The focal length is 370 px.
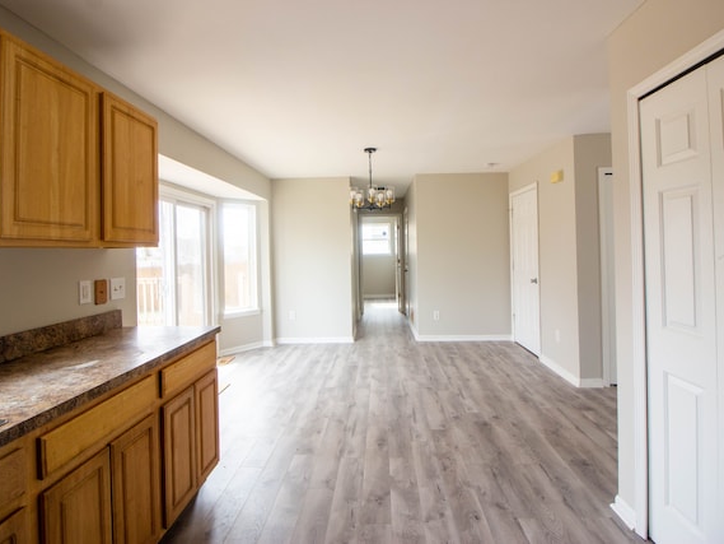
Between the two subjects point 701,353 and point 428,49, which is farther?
point 428,49

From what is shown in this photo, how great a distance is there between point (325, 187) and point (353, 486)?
4.12 m

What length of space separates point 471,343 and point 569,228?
219cm

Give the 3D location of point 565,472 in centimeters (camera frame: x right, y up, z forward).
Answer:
(121, -119, 219)

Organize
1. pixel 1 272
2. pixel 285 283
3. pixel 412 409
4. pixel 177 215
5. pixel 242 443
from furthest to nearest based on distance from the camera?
pixel 285 283, pixel 177 215, pixel 412 409, pixel 242 443, pixel 1 272

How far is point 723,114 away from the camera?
1.29m

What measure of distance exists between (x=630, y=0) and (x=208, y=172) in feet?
10.8

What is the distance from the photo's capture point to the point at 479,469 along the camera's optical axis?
2.23 meters

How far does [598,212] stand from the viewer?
3.56 m

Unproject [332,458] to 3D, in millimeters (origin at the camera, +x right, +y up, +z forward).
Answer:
(-191, -1203, 2367)

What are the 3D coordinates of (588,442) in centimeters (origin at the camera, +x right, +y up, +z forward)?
(155, -117, 253)

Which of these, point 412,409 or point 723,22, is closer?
point 723,22

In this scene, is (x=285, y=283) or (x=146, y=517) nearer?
(x=146, y=517)

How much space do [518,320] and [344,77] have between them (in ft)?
13.4

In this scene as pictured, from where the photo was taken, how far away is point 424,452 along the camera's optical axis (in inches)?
95.3

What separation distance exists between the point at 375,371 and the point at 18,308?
125 inches

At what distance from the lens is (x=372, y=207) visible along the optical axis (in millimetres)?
4521

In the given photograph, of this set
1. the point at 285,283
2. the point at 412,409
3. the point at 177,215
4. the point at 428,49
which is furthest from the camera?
the point at 285,283

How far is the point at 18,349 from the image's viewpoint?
1551 mm

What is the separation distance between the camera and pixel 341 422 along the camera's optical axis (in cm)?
288

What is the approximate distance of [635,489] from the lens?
173 centimetres

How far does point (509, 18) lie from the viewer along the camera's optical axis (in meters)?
1.78

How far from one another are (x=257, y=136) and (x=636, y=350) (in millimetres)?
3304
